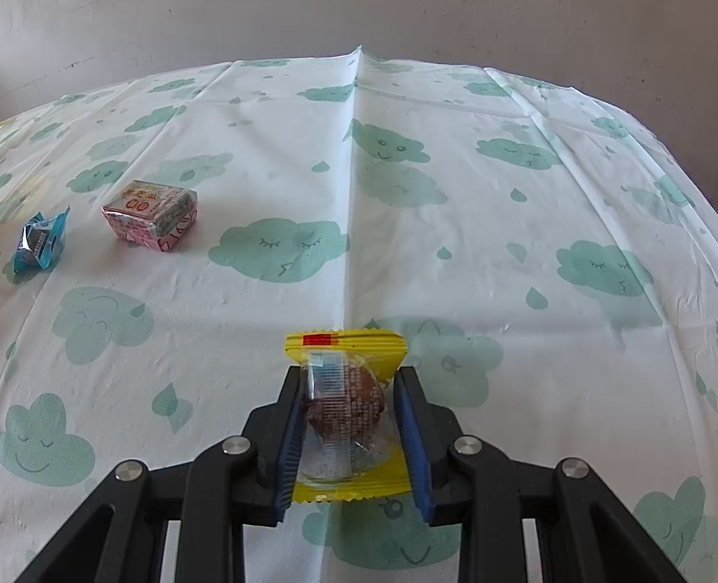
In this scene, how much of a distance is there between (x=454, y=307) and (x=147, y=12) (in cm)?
132.8

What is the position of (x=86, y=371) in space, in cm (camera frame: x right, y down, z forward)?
(-12.2, 3.7, 12.6)

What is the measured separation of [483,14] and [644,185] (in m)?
0.894

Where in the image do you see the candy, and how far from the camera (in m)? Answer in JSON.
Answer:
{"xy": [40, 243], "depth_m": 0.150}

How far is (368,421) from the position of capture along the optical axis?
0.102 meters

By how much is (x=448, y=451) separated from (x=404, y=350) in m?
0.048

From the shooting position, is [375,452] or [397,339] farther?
[397,339]

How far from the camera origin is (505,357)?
0.139 meters

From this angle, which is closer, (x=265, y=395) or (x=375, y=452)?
(x=375, y=452)

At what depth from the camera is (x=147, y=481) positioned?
0.205 feet

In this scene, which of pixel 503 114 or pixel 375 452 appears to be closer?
pixel 375 452

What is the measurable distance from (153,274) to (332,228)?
9.6 cm

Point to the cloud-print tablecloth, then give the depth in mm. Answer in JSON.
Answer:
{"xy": [473, 228], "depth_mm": 189}

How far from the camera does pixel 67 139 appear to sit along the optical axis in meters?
0.282

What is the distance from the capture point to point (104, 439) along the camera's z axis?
10.9 centimetres

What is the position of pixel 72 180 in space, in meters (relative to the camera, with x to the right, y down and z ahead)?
(-0.245, -0.094, 0.227)

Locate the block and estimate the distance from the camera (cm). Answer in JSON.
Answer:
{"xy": [152, 213], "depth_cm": 15.7}

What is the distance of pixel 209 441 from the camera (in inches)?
4.51

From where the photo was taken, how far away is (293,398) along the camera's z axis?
3.79 inches

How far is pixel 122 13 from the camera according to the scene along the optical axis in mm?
750

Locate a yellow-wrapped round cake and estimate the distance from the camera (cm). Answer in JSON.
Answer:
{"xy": [346, 398], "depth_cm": 10.3}
